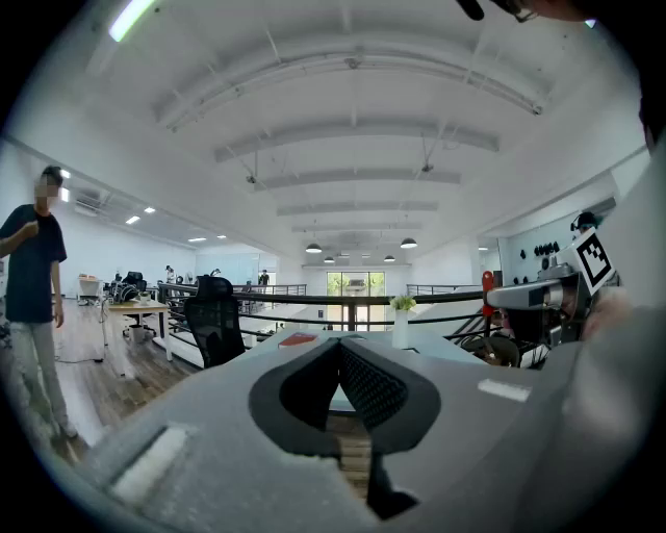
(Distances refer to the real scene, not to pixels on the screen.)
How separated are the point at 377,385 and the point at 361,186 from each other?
14.896ft

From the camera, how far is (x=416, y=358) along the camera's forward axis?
6.6cm

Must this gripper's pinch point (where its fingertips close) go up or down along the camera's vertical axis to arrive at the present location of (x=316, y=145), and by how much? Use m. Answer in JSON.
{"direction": "up", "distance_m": 2.344}

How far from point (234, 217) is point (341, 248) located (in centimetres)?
424.1

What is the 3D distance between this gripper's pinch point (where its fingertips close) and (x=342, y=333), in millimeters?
1136

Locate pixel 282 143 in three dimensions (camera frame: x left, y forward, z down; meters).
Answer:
(0.924, 2.299, -2.106)

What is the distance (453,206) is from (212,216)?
6261 millimetres

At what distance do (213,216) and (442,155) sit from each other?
4.95 metres

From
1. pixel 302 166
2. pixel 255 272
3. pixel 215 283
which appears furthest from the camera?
pixel 255 272

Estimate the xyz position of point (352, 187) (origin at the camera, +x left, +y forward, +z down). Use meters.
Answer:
(-0.474, 4.094, -2.072)

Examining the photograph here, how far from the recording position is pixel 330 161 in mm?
3174

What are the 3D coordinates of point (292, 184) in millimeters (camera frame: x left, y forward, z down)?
(1083, 3730, -2006)

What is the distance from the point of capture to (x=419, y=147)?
249.2cm

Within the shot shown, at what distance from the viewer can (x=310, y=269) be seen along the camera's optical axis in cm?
657.6

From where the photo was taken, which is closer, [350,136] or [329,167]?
[350,136]

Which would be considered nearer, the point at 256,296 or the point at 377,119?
the point at 256,296

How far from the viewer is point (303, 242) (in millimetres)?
6911

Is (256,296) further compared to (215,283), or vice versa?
(256,296)

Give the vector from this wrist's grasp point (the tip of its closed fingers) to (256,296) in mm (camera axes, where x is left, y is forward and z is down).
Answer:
(780, 1324, 277)

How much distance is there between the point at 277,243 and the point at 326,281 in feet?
8.08

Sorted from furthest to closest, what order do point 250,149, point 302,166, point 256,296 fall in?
point 302,166
point 250,149
point 256,296

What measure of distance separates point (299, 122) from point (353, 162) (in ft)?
4.98

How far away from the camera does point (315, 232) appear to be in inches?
250.75

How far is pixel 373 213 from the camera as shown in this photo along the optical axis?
17.089 ft

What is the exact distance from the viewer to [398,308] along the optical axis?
828 mm

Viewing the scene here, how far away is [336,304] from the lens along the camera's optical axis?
1.35 meters

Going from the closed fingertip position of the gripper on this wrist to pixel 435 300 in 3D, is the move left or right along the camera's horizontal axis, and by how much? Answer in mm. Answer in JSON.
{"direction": "right", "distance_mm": 885}
